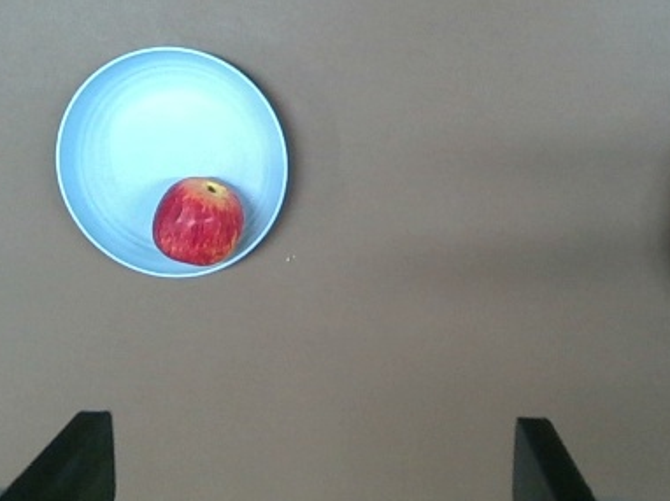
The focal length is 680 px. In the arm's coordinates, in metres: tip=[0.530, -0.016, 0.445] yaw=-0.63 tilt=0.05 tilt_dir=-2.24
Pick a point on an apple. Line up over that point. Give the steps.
Apple: at (199, 218)
Where the gripper would land: (347, 200)
Gap right in the picture ≈ -0.119 m
Gap up in the picture ≈ -0.003 m
Picture right, in the arm's axes = (cos(yaw), sin(yaw)) = (cos(-0.63), sin(-0.63)) = (0.808, -0.589)
Picture up, in the arm's axes = (-sin(yaw), cos(yaw)) = (0.589, 0.808)
Move = gap right · picture right + gap up · picture up = -0.119 · (0.808, -0.589) + (-0.003) · (0.589, 0.808) = (-0.098, 0.068) m
Target = tip + move = (0.530, -0.016) + (-0.098, 0.068) = (0.432, 0.052) m
Distance to move = √((-0.098)² + 0.068²) = 0.119 m
Lined up to begin with (within 0.02 m)? 0.119 ≥ 0.02, so no
